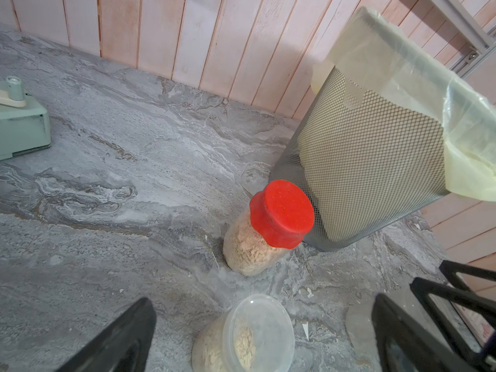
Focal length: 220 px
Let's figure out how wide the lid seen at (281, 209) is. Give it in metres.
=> 0.069 metres
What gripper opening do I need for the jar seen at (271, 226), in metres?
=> 0.065 metres
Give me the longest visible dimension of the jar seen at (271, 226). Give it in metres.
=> 0.128 metres
